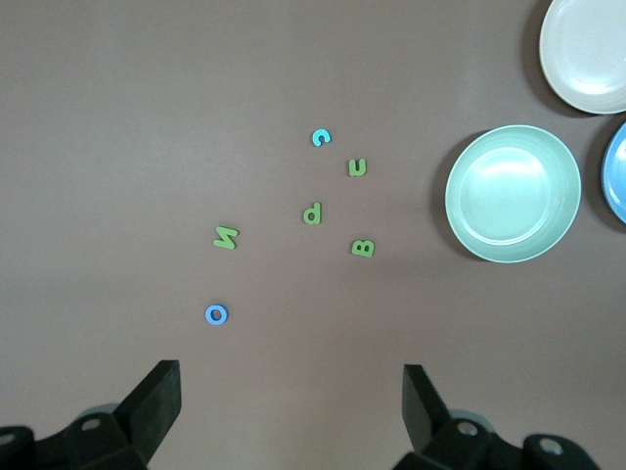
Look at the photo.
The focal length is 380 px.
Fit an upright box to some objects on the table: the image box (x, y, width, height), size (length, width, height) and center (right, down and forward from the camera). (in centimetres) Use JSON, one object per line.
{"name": "mint green plate", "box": [445, 125, 136, 138], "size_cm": [19.3, 19.2, 2.1], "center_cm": [29.1, -5.8, 55.6]}

